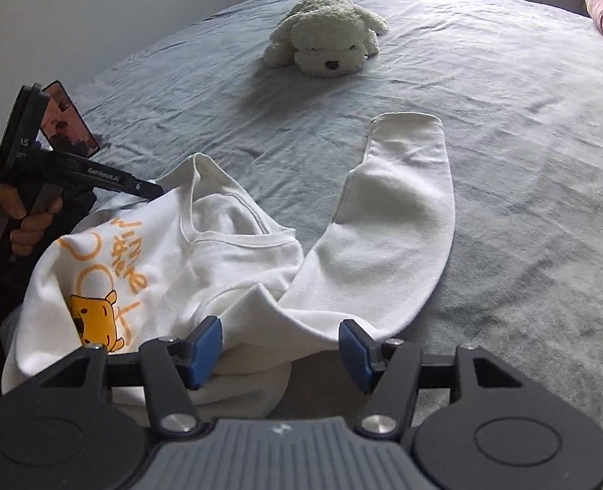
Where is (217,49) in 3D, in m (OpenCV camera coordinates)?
(-0.208, -0.501, 0.752)

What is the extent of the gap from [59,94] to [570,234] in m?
0.713

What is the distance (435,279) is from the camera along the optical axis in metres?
0.219

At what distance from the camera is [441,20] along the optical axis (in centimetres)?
63.1

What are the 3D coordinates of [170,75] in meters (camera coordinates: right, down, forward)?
(-0.295, -0.391, 0.676)

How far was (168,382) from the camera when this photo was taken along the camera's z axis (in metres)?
0.069

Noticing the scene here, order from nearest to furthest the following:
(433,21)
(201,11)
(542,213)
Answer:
(542,213) < (433,21) < (201,11)

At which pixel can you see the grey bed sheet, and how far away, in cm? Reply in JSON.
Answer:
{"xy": [506, 143], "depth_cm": 30.9}

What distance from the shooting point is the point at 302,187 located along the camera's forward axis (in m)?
0.315

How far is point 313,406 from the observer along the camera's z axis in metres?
0.185

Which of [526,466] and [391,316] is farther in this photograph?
[391,316]

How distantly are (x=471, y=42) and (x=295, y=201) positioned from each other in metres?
0.533

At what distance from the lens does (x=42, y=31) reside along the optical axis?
1073mm

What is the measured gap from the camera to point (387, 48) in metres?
0.540

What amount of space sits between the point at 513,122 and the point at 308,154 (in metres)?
0.251

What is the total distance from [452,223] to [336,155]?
0.472 feet

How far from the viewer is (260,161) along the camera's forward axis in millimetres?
358

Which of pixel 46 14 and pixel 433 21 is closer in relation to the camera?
pixel 433 21

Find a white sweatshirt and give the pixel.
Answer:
[194, 258]
